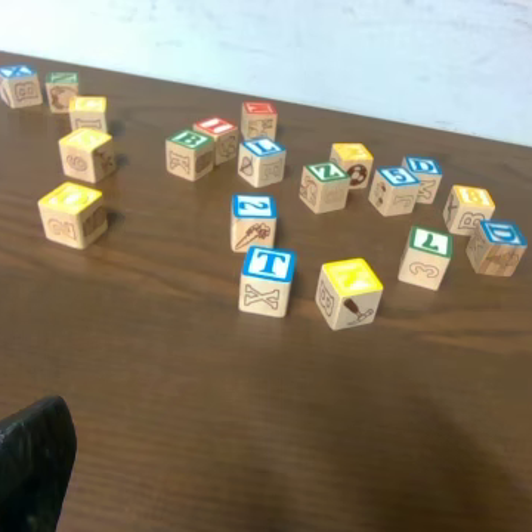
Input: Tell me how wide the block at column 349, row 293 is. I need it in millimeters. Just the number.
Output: 44
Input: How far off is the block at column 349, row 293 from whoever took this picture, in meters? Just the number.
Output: 0.280
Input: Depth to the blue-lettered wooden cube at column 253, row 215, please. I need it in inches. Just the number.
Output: 12.9
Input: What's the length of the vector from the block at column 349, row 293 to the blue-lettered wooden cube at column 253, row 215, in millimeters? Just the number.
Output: 92
